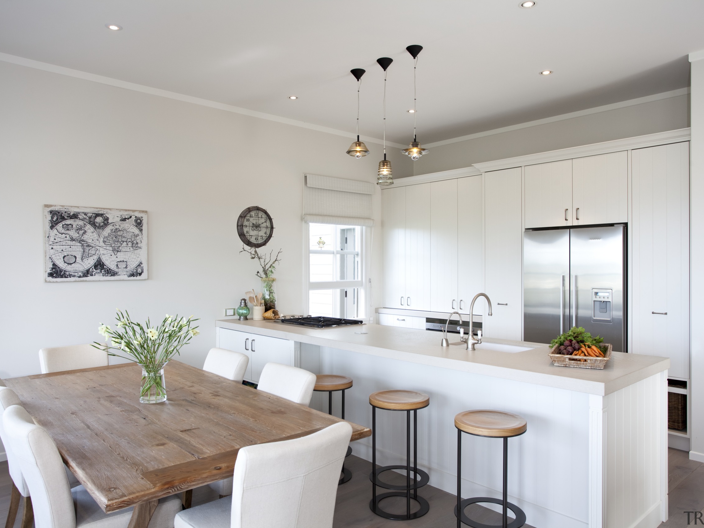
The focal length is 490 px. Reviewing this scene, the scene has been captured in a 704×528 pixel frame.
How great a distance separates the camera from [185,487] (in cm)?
144

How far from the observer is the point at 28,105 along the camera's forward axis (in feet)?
11.4

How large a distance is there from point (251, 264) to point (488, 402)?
108 inches

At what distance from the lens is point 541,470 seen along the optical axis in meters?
2.48

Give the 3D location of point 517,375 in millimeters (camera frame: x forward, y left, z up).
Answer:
(2315, -791, -532)

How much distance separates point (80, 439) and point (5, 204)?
2383 mm

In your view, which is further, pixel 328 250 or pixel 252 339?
pixel 328 250

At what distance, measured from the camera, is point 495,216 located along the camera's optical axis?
15.4 feet

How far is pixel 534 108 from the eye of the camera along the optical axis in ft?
15.0

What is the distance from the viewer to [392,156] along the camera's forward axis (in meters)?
5.95

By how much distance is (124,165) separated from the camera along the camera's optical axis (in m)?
3.90

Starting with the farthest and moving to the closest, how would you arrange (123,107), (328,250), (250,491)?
(328,250), (123,107), (250,491)

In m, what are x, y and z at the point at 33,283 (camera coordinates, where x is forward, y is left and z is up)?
(3.48, 2.28, -0.14)

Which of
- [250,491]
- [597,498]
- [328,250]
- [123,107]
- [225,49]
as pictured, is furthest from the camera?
[328,250]

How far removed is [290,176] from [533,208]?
2.38m

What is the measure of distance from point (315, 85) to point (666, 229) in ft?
9.67

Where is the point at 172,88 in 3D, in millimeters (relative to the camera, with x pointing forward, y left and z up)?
(4049, 1491, 1460)

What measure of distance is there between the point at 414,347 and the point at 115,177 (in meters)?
2.71

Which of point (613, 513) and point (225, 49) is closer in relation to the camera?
point (613, 513)

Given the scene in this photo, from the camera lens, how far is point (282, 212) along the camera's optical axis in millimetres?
4935

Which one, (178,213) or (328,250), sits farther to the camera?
(328,250)

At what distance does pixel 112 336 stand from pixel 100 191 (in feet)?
6.22

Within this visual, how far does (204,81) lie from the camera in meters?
3.88
